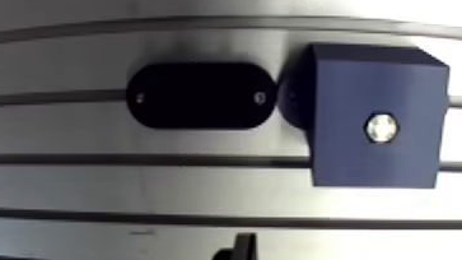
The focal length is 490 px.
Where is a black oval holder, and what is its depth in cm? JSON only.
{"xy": [201, 96], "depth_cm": 31.7}
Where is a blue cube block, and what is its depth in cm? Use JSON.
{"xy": [346, 88], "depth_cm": 25.9}
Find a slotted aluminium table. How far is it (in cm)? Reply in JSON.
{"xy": [35, 191], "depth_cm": 36.2}
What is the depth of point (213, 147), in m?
0.347
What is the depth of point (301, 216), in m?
0.370
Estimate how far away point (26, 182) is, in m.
0.359
